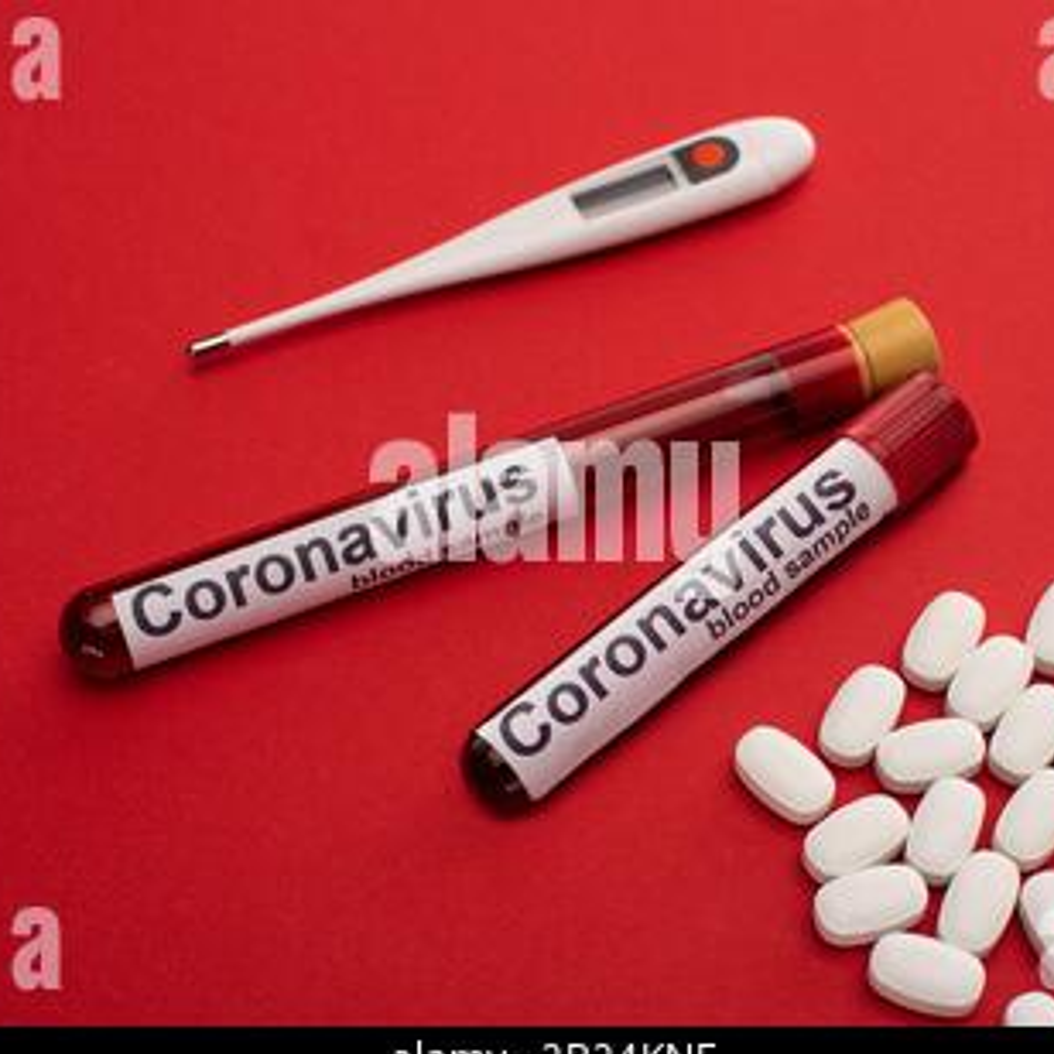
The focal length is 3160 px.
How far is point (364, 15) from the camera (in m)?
0.638
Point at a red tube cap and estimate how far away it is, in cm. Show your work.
Position in the image: (915, 436)
Edge pixels: (888, 473), (949, 391)
Size in the image = √((949 − 888)² + (473 − 391)²) = 102 px
True size ≈ 1.9 cm
Distance = focal length × true size / size in the image = 3160 × 1.9 / 102 = 58.9 cm
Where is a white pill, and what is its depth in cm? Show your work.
Position in the image: (925, 977)
Edge pixels: (870, 956), (980, 994)
Size in the image = √((980 − 870)² + (994 − 956)²) = 116 px
True size ≈ 2.0 cm
Distance = focal length × true size / size in the image = 3160 × 2.0 / 116 = 54.5 cm
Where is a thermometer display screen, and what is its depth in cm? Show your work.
Position in the image: (627, 189)
Edge pixels: (576, 207), (675, 176)
Size in the image = √((675 − 576)² + (207 − 176)²) = 104 px
True size ≈ 2.0 cm
Distance = focal length × true size / size in the image = 3160 × 2.0 / 104 = 60.8 cm
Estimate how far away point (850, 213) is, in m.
0.618
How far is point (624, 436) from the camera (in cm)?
57.9
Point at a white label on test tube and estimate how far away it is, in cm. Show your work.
Position in the image: (350, 552)
Edge pixels: (124, 631), (573, 470)
Size in the image = √((573 − 124)² + (631 − 470)²) = 477 px
True size ≈ 8.5 cm
Distance = focal length × true size / size in the image = 3160 × 8.5 / 477 = 56.3 cm
